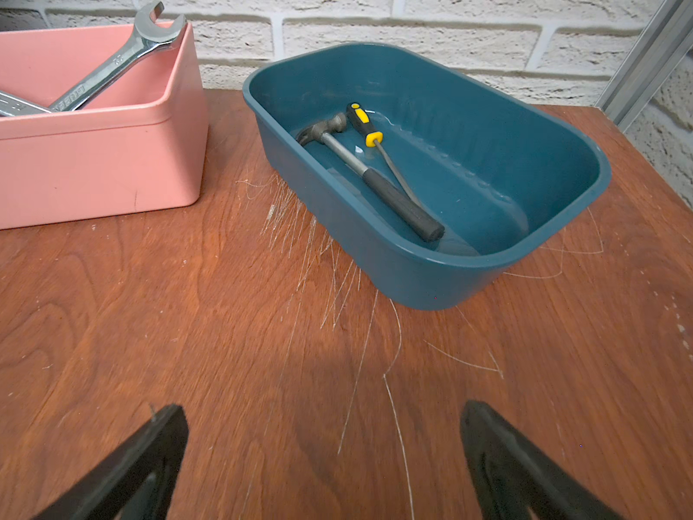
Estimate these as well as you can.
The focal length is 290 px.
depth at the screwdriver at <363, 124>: 11.6 inches.
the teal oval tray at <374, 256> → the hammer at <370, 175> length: 3.9 inches.
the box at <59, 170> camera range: 7.4 inches.
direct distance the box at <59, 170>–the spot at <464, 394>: 11.5 inches.
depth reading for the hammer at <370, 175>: 9.8 inches.
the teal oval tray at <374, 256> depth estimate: 6.8 inches.
